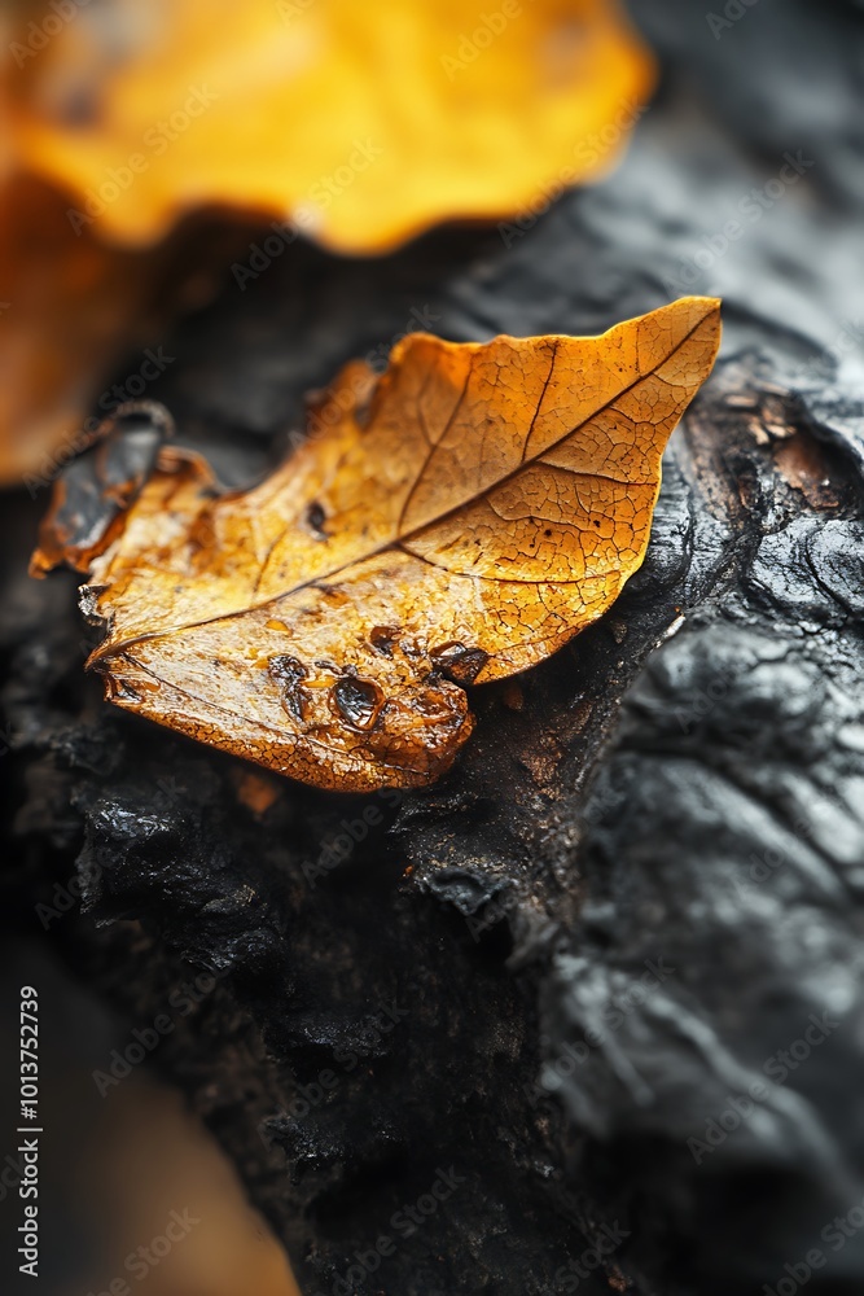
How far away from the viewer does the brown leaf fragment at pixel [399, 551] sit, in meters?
0.126 meters
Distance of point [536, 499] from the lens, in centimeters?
12.1 centimeters
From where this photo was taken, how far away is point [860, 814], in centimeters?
10.4 centimeters
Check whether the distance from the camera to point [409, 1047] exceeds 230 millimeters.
nope
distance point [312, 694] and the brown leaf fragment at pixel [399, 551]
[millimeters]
15 millimeters
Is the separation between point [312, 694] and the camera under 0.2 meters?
yep
